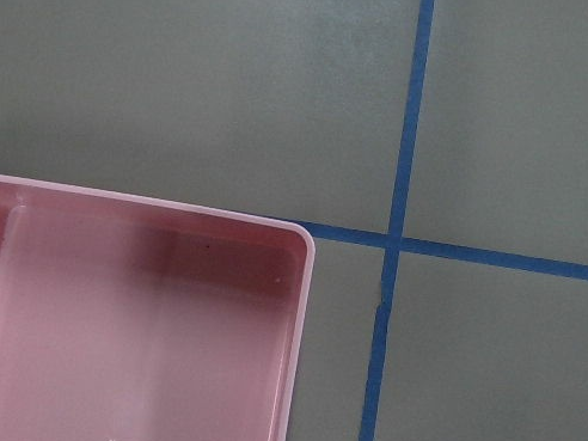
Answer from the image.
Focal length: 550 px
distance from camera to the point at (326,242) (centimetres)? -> 40.7 centimetres.
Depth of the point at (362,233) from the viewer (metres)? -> 0.407 metres.
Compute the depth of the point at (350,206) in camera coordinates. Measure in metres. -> 0.409 metres.
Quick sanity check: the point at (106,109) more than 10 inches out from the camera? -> Yes.
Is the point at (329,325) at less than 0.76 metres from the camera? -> Yes.
